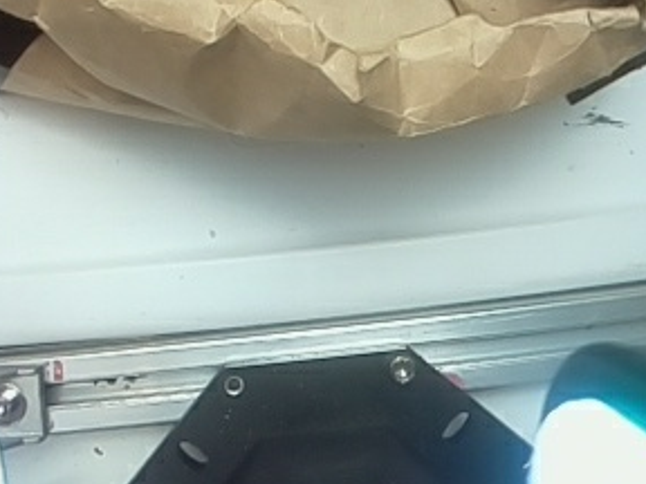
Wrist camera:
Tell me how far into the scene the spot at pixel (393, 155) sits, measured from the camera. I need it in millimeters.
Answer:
283
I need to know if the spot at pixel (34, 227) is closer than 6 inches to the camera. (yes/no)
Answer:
No.
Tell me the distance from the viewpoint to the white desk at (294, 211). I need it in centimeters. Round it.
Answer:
28
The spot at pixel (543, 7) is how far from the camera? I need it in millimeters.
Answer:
285
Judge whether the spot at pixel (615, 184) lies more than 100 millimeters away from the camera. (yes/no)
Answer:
Yes.
